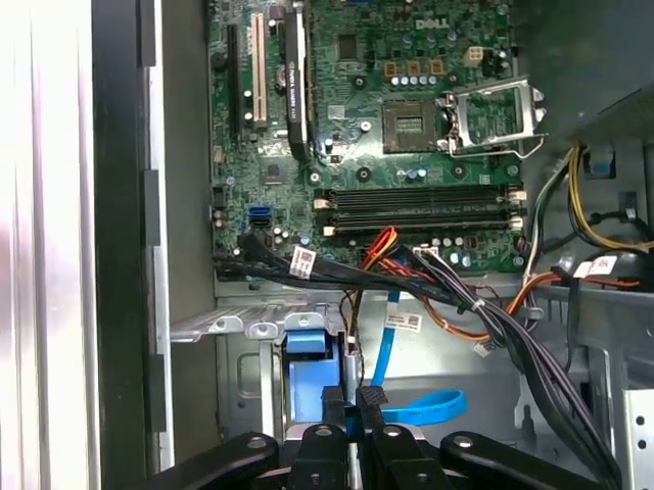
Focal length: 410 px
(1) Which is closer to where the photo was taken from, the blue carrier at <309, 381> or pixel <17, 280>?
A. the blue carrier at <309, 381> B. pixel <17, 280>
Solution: A
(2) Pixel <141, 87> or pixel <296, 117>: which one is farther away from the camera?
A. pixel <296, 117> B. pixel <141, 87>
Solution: A
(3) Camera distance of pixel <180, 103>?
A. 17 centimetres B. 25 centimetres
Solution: B
